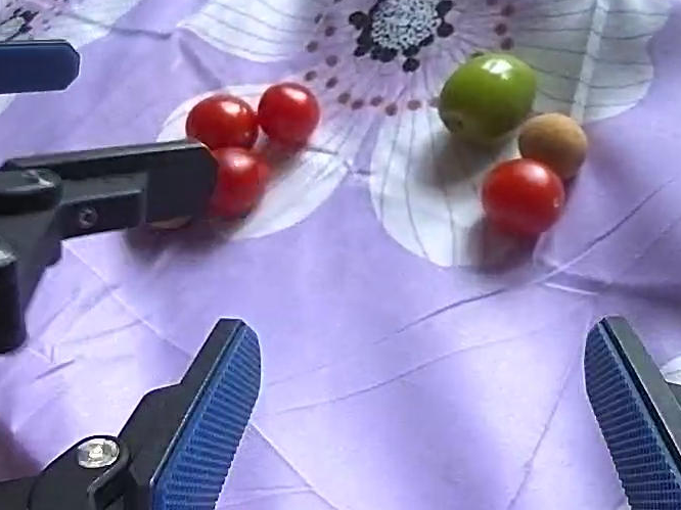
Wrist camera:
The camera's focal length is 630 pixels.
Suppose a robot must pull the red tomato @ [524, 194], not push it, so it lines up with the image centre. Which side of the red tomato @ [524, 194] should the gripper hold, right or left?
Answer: left
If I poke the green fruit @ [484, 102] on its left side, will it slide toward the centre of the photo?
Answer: no
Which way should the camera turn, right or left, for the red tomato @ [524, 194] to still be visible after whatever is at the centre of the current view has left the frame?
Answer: right
